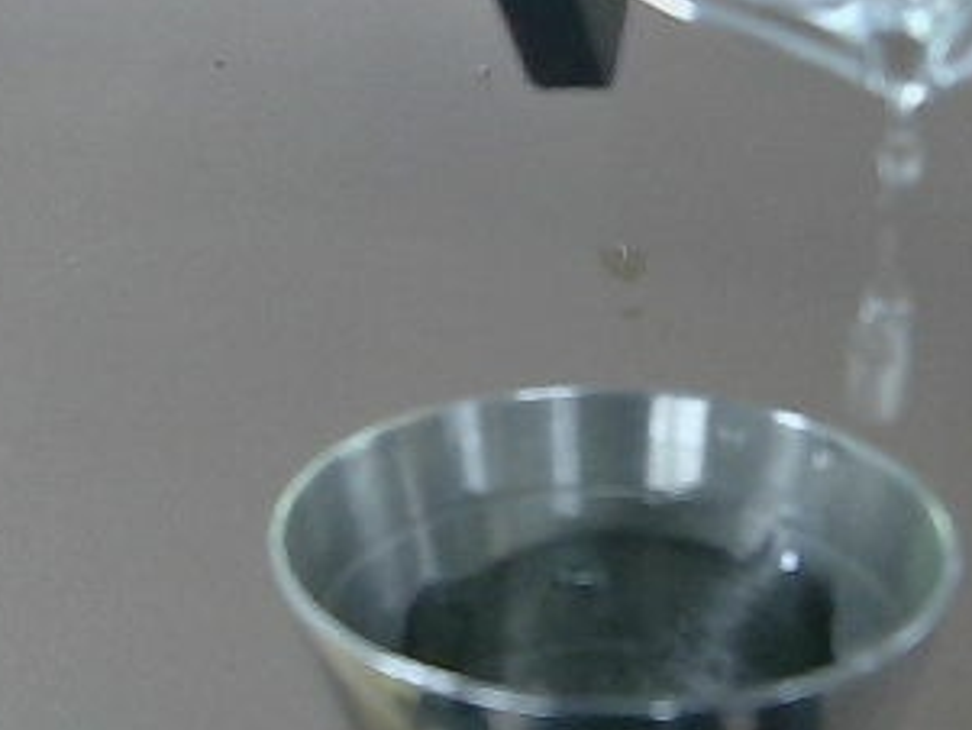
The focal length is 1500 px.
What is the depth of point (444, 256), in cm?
44.0
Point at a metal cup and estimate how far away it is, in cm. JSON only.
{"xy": [615, 628], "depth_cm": 12.1}
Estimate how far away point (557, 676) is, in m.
0.119
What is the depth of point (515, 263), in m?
0.434
